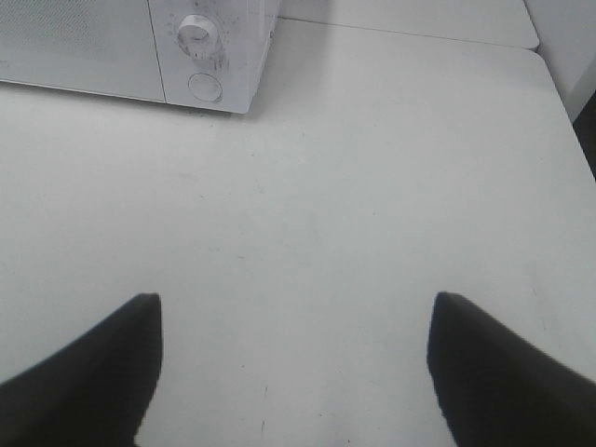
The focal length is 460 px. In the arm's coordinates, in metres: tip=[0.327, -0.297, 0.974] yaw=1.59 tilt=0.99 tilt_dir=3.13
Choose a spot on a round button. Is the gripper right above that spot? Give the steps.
Round button: pixel (206, 88)
Going straight down, the gripper lands: below the image
Error right in the image ≈ -0.078 m
Error up in the image ≈ 0.347 m
Image right, in the arm's axes = (cos(yaw), sin(yaw)) = (cos(1.59), sin(1.59)) = (-0.019, 1.000)
Image up, in the arm's axes = (-sin(yaw), cos(yaw)) = (-1.000, -0.019)
Move = error right × image right + error up × image up = -0.078 × (-0.019, 1.000) + 0.347 × (-1.000, -0.019) = (-0.346, -0.085) m
Target = tip + move = (0.327, -0.297) + (-0.346, -0.085) = (-0.019, -0.382) m
Distance to move = √((-0.346)² + (-0.085)²) = 0.356 m
Lined up (within 0.02 m)? 0.356 ≥ 0.02, so no
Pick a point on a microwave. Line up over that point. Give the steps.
Microwave: pixel (193, 53)
Going straight down, the gripper lands: below the image
Error right in the image ≈ -0.085 m
Error up in the image ≈ 0.334 m
Image right, in the arm's axes = (cos(yaw), sin(yaw)) = (cos(1.59), sin(1.59)) = (-0.019, 1.000)
Image up, in the arm's axes = (-sin(yaw), cos(yaw)) = (-1.000, -0.019)
Move = error right × image right + error up × image up = -0.085 × (-0.019, 1.000) + 0.334 × (-1.000, -0.019) = (-0.332, -0.091) m
Target = tip + move = (0.327, -0.297) + (-0.332, -0.091) = (-0.005, -0.388) m
Distance to move = √((-0.332)² + (-0.091)²) = 0.344 m
Lined up before the move (within 0.02 m)? 0.344 ≥ 0.02, so no
